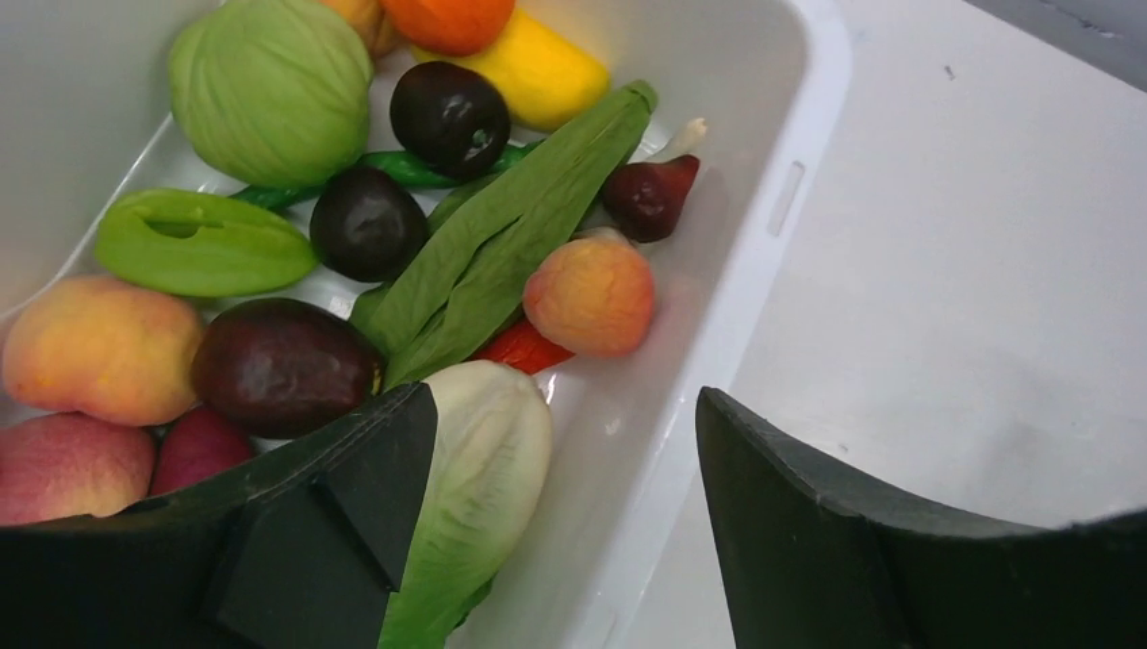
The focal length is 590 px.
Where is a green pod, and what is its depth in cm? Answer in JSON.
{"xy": [192, 244], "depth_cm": 29.0}
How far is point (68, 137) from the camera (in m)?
0.257
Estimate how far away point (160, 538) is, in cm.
5.5
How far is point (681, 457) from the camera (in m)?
0.236
